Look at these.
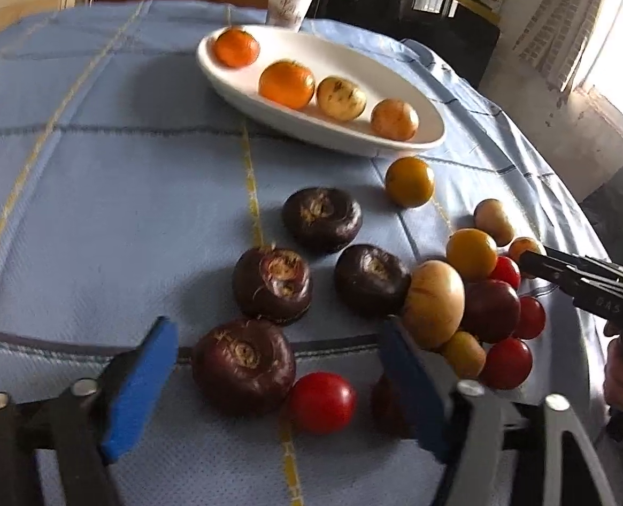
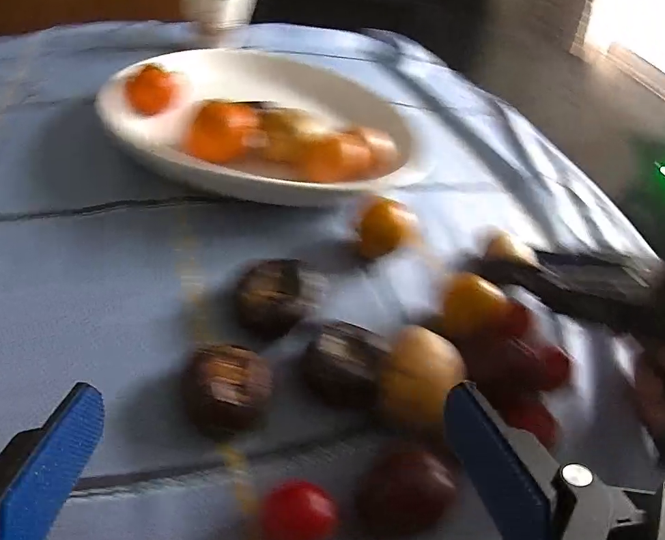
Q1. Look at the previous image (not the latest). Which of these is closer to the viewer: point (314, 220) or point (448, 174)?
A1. point (314, 220)

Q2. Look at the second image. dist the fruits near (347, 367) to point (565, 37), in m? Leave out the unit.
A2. 1.607

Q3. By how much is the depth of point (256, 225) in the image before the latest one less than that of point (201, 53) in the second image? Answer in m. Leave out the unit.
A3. 0.173

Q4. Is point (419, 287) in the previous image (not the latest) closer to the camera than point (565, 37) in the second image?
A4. Yes

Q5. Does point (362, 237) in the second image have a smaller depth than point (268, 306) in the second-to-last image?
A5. No

